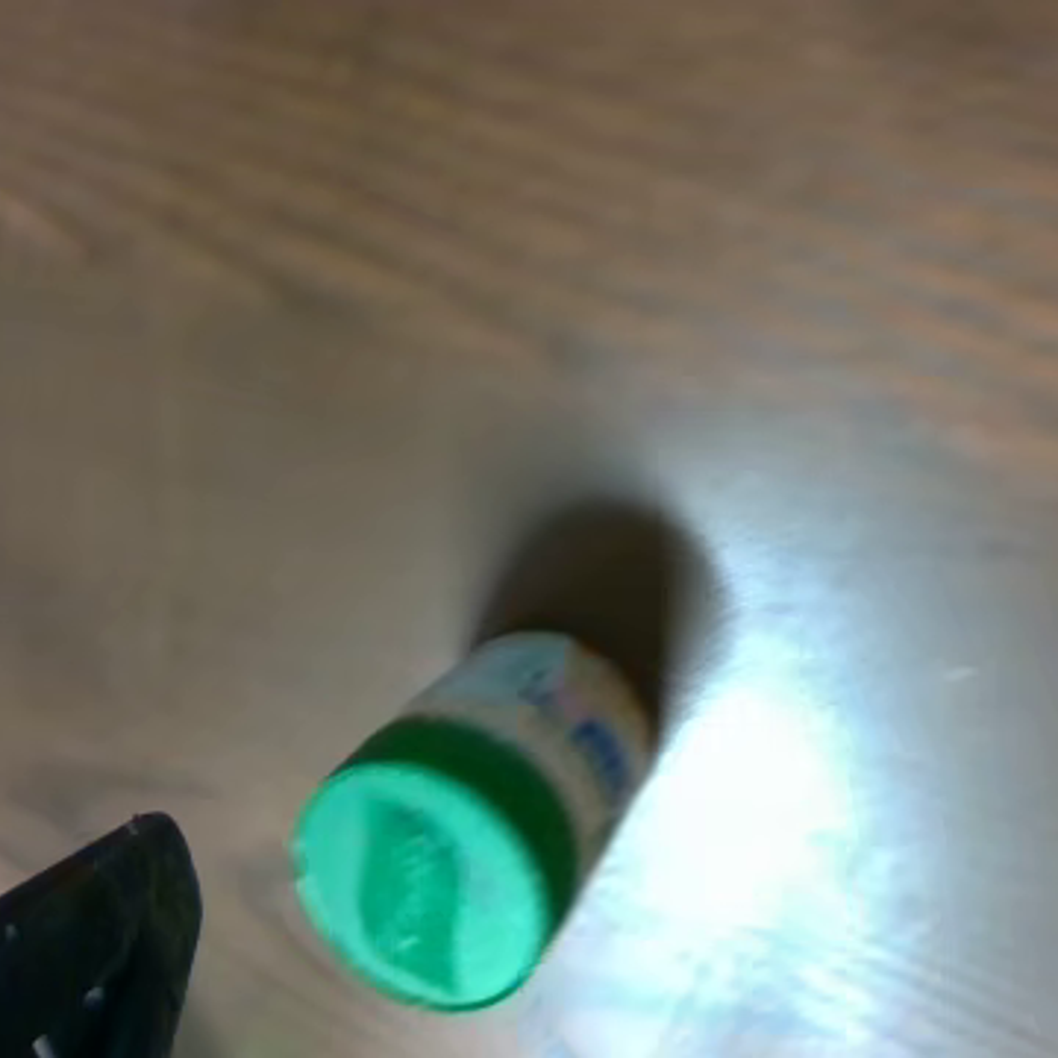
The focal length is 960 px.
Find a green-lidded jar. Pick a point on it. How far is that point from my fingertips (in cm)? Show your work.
Where the fingertips would meet: pixel (647, 875), depth: about 9.5 cm
Green-lidded jar: pixel (454, 833), depth: about 20.9 cm
Ahead = object depth - fingertip depth = 20.9 - 9.5 = 11.4 cm
Right of the fingertips: about -4.3 cm
Down from the fingertips: about 3.3 cm
Total distance = sqrt(ahead^2 + right^2 + down^2) = sqrt(11.4^2 + (-4.3)^2 + 3.3^2) = 12.6 cm
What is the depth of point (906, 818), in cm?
26.8
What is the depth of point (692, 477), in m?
0.261
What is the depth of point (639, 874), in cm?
29.9
